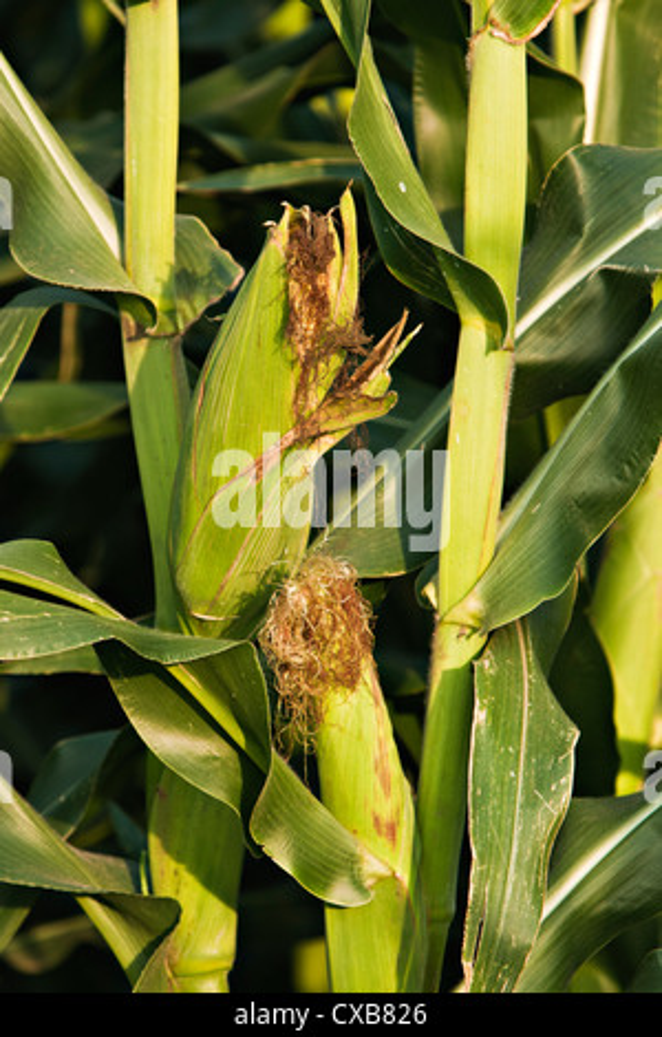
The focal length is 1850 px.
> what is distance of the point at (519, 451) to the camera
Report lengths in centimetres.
115.7 centimetres.
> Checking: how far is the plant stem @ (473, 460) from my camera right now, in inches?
37.2 inches.
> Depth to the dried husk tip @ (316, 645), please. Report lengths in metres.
0.913 metres.
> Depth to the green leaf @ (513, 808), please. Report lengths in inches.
36.9 inches.
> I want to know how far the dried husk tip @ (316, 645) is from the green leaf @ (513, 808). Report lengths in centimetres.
13.3 centimetres.
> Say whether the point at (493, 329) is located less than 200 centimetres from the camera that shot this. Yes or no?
Yes.
